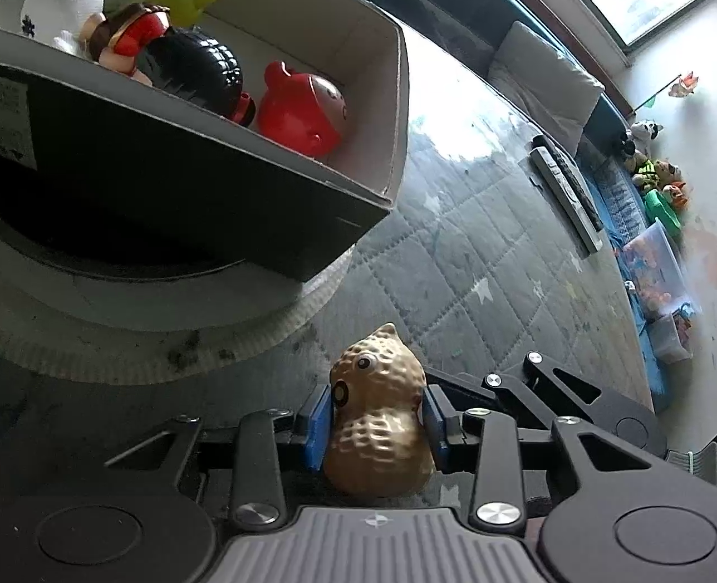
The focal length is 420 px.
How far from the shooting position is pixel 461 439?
0.097m

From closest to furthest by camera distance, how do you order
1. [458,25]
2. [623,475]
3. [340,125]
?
[623,475]
[340,125]
[458,25]

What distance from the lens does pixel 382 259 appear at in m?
0.242

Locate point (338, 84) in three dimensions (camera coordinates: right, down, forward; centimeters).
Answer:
(-1.7, -15.7, 28.5)

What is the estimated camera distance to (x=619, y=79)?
6.872 feet

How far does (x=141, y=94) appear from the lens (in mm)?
104

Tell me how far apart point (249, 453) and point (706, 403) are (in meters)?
1.978

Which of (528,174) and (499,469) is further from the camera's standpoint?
(528,174)

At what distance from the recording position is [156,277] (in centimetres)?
15.8

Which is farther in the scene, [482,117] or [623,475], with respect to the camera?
[482,117]

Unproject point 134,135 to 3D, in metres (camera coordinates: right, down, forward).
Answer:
(-0.074, -0.051, 0.115)

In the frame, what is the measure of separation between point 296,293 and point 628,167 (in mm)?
2309

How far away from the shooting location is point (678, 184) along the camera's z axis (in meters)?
1.626

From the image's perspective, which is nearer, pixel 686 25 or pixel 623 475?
pixel 623 475

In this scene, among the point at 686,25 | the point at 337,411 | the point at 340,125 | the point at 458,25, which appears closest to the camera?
the point at 337,411

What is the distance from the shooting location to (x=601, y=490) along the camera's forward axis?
59mm

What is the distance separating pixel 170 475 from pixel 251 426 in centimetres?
2.6

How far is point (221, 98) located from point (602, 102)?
2182 mm

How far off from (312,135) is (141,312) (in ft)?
0.388

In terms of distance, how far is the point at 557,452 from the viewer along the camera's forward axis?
0.260 feet

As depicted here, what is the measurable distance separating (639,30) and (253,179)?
10.334 ft

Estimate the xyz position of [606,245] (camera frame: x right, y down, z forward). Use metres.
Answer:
(0.373, -0.069, 0.539)

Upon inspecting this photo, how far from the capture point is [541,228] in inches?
16.10
